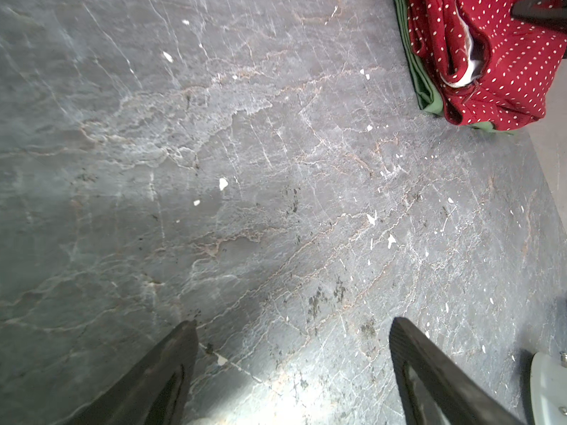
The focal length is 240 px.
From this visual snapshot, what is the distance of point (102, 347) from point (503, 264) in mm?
368

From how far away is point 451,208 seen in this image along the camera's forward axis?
0.775 ft

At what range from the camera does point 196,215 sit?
4.69 inches

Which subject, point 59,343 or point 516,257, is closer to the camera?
point 59,343

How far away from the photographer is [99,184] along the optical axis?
0.10 metres

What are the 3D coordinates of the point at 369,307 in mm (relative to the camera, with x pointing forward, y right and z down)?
(159, 58, 59)

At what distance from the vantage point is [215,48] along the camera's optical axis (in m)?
0.14

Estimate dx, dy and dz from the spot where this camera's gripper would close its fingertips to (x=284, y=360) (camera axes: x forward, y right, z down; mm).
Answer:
(28, -4, 24)

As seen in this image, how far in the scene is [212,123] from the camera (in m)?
0.13

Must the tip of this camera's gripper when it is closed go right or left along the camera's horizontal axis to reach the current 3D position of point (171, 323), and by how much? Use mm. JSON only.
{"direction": "left", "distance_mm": 52}

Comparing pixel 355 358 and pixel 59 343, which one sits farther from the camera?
pixel 355 358

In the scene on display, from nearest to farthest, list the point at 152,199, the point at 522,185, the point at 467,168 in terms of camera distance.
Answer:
the point at 152,199 → the point at 467,168 → the point at 522,185

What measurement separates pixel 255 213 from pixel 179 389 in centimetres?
7.7

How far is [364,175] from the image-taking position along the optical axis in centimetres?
18.3

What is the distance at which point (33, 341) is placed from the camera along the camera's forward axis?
0.09 m

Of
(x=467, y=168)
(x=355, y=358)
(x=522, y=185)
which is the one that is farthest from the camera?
(x=522, y=185)

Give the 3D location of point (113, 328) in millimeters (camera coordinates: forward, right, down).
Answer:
(97, -65, 42)

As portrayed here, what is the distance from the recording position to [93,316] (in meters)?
0.09

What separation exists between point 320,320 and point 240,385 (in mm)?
51

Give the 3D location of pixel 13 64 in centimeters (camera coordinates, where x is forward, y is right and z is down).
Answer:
(9.8, -10.8, -5.6)

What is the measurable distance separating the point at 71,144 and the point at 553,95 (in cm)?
73.4

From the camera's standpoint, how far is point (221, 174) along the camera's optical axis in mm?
129

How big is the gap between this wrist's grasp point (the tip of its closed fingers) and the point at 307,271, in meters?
0.05

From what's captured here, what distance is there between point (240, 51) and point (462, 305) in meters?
0.27

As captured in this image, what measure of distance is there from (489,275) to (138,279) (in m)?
0.32

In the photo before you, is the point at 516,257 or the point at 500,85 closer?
the point at 500,85

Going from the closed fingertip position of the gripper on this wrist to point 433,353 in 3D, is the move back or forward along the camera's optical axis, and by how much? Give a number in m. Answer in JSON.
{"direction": "back", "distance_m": 0.028}
